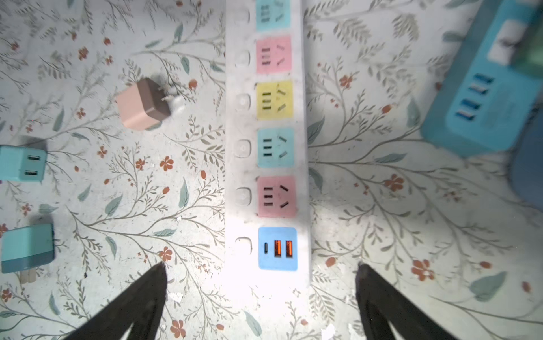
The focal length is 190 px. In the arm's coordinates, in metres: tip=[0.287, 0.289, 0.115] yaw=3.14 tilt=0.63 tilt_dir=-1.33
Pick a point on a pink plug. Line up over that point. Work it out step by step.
Pink plug: pixel (142, 104)
Spot straight below the gripper: (275, 238)
Gap right in the picture ≈ -0.141 m
Gap up in the picture ≈ 0.129 m
Picture right, in the arm's axes = (cos(yaw), sin(yaw)) = (cos(3.14), sin(3.14)) = (-1.000, 0.002)
Picture up, in the arm's axes = (-sin(yaw), cos(yaw)) = (-0.002, -1.000)
Move = gap right × picture right + gap up × picture up = -0.141 × (-1.000, 0.002) + 0.129 × (-0.002, -1.000) = (0.141, -0.129) m
Target = tip + move = (0.287, 0.289) + (0.141, -0.129) = (0.428, 0.160) m
Distance to move = √(0.141² + (-0.129)²) = 0.191 m
Lined up before moving (within 0.02 m)? 0.191 ≥ 0.02, so no
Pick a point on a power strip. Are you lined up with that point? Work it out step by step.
Power strip: pixel (267, 147)
Spot straight below the gripper: (275, 238)
Gap right in the picture ≈ -0.005 m
Gap up in the picture ≈ 0.077 m
Picture right, in the arm's axes = (cos(yaw), sin(yaw)) = (cos(3.14), sin(3.14)) = (-1.000, 0.002)
Picture up, in the arm's axes = (-sin(yaw), cos(yaw)) = (-0.002, -1.000)
Move = gap right × picture right + gap up × picture up = -0.005 × (-1.000, 0.002) + 0.077 × (-0.002, -1.000) = (0.005, -0.077) m
Target = tip + move = (0.287, 0.289) + (0.005, -0.077) = (0.292, 0.212) m
Distance to move = √(0.005² + (-0.077)²) = 0.077 m
Lined up (within 0.02 m)? 0.077 ≥ 0.02, so no
